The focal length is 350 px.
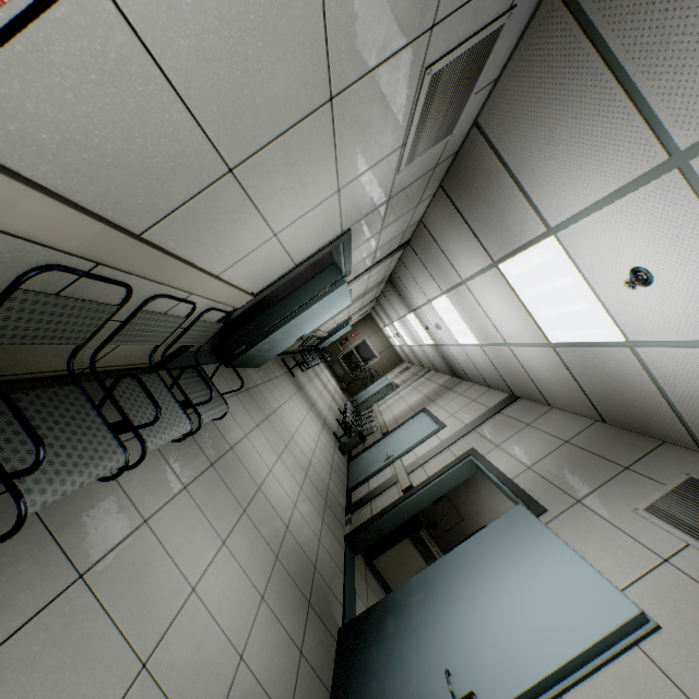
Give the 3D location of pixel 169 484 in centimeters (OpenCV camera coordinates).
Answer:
(-127, 95, 247)

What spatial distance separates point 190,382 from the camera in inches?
103

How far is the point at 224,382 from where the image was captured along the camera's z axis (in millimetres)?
4496

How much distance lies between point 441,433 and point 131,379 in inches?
204

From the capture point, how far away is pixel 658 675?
1692 millimetres

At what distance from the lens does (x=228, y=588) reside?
2.36 m

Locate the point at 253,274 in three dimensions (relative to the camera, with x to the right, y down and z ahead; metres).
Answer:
(-0.71, -0.55, 2.59)

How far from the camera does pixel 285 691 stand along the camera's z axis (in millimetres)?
2238

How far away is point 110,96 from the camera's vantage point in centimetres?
86

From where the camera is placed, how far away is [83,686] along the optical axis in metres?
1.36

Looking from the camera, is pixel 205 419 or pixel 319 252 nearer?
pixel 205 419

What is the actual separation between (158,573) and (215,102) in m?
2.30

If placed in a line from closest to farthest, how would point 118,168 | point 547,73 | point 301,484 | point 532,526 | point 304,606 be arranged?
point 118,168
point 547,73
point 532,526
point 304,606
point 301,484

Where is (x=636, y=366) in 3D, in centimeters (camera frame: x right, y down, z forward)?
(217, 13, 264)

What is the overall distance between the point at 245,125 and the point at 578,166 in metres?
1.90

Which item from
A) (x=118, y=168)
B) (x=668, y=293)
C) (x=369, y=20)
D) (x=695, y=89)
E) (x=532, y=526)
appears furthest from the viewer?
(x=532, y=526)

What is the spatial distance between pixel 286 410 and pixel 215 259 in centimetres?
458

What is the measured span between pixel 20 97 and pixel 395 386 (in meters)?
12.4

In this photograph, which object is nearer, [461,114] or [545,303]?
[461,114]

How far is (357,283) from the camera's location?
6203 millimetres

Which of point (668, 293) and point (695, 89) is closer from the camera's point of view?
point (695, 89)

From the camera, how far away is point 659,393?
2607mm

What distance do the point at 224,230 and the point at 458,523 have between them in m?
5.51
